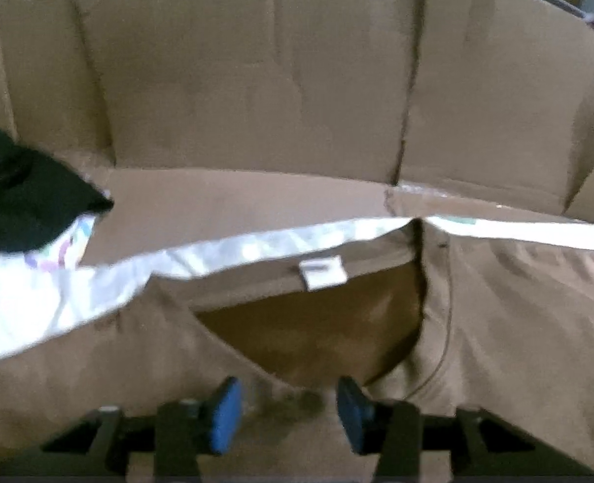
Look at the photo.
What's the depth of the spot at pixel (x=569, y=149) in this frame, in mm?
281 millimetres

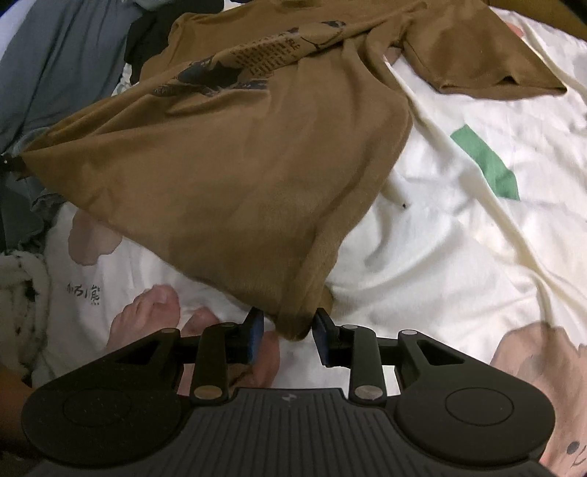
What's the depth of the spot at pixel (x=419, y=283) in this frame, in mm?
148 millimetres

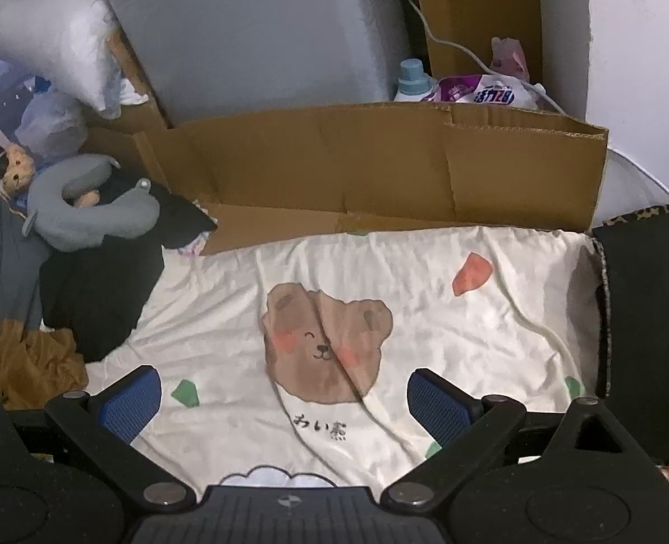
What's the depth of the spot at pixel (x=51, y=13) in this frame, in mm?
521 millimetres

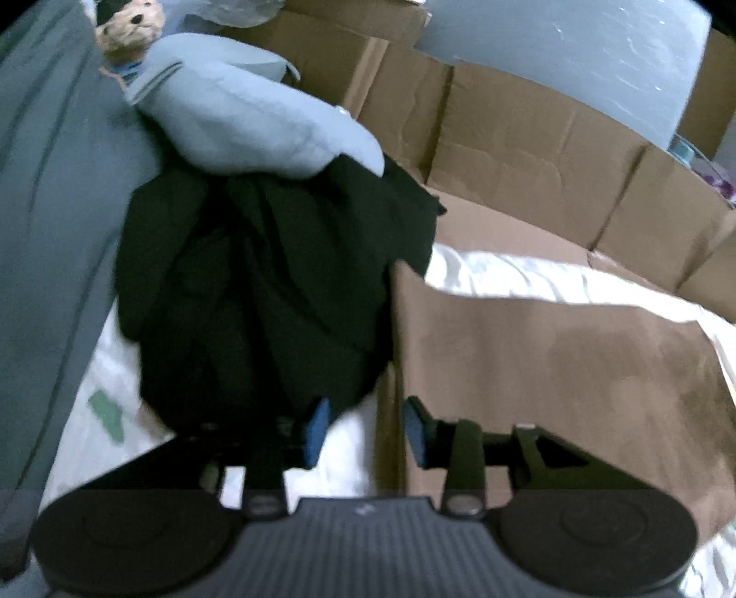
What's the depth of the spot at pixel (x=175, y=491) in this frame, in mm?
58 millimetres

